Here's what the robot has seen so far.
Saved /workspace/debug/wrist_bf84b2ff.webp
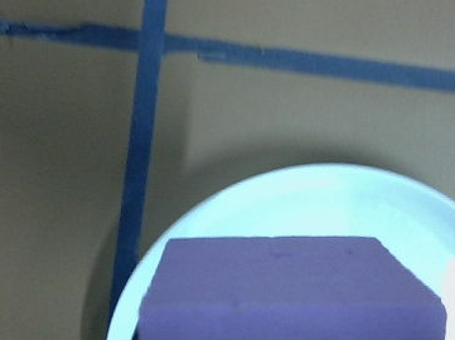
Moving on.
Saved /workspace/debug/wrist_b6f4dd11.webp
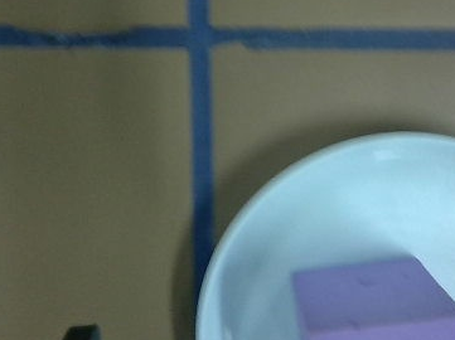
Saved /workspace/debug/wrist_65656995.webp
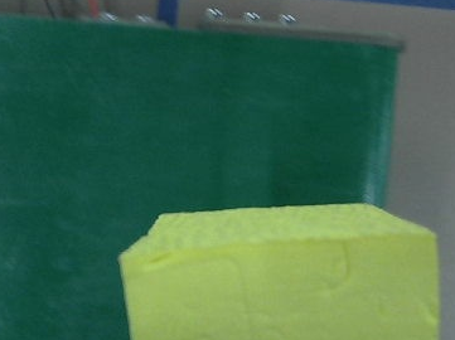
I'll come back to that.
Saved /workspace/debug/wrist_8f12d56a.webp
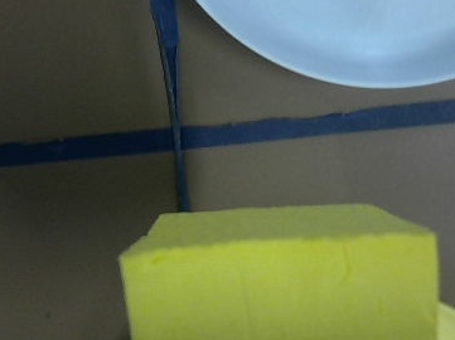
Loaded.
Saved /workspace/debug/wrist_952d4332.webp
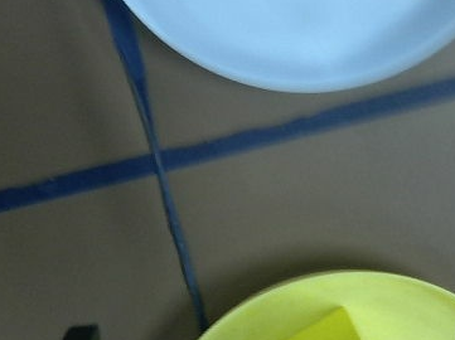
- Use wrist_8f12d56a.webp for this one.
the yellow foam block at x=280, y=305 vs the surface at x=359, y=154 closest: the yellow foam block at x=280, y=305
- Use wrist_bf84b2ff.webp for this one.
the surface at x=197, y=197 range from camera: 26.5 cm
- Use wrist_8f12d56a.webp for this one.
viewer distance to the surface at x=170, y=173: 25.0 cm
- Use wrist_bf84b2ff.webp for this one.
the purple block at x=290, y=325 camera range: 11.6 cm
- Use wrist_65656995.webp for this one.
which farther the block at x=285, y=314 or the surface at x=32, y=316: the surface at x=32, y=316
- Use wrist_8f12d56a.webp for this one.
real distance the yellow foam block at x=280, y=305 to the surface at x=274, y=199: 13.4 cm
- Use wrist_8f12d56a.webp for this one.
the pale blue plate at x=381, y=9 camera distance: 22.7 cm
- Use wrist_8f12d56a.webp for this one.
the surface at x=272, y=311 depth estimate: 12.2 cm
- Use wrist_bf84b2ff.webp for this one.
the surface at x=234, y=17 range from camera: 25.0 cm
